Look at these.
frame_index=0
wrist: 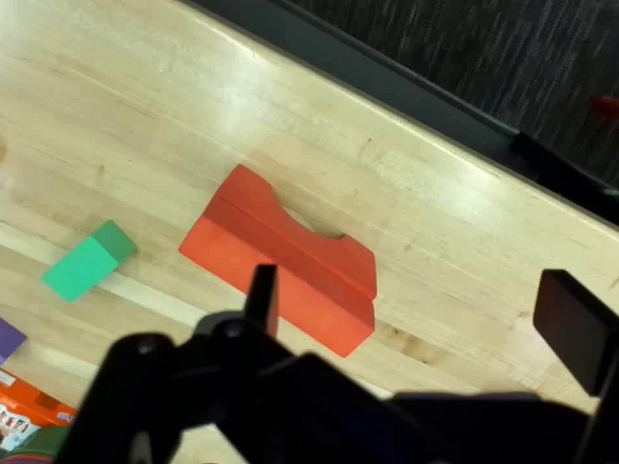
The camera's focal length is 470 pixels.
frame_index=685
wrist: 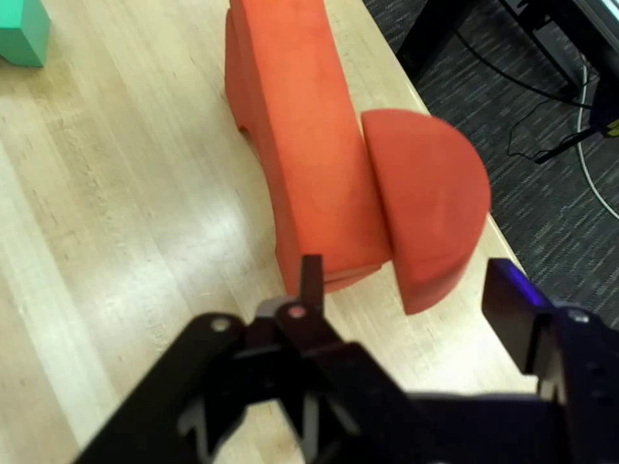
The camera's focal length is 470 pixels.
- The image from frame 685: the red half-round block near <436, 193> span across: 0.04 metres
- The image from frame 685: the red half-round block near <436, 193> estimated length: 0.07 metres
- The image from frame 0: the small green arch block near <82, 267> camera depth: 0.43 metres
